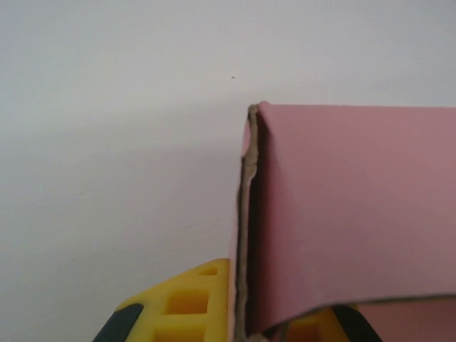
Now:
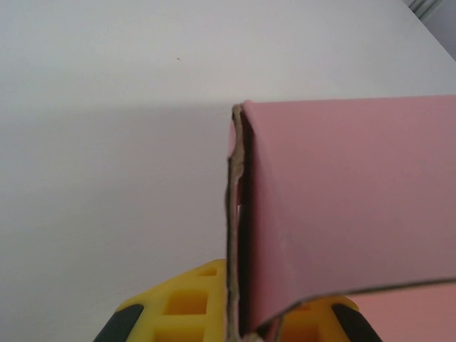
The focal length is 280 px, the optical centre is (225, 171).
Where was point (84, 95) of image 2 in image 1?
[128, 141]
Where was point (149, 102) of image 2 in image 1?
[207, 137]
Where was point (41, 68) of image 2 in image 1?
[82, 117]
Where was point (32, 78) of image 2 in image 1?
[71, 131]
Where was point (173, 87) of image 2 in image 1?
[235, 114]
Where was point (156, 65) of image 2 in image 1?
[212, 92]
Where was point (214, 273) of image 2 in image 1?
on the gripper
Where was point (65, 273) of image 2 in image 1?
out of view
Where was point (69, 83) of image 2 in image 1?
[111, 129]
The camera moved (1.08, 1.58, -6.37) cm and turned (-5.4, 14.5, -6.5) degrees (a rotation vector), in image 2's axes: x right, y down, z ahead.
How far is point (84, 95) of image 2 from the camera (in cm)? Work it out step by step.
Match in image 1: (128, 141)
Lens distortion: small
Corrected for the turn = (128, 141) rotated by (5.4, -14.5, 6.5) degrees = (43, 91)
Disparity in x = 43 - 84 = -41 px
Pixels from centre = 43 - 225 = -182 px
Depth = (focal length · move right - pixels from centre · move ahead) / disparity = (280 · 1.08 - (-182) · (-6.37)) / (-41) = (302.4 - 1159.34) / (-41) = -856.94 / (-41) = 20.9 cm
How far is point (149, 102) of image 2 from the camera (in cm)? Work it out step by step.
Match in image 1: (207, 137)
Lens distortion: small
Corrected for the turn = (207, 137) rotated by (5.4, -14.5, 6.5) degrees = (138, 101)
Disparity in x = 138 - 149 = -11 px
Pixels from centre = 138 - 225 = -87 px
Depth = (focal length · move right - pixels from centre · move ahead) / disparity = (280 · 1.08 - (-87) · (-6.37)) / (-11) = (302.4 - 554.19) / (-11) = -251.79 / (-11) = 22.9 cm
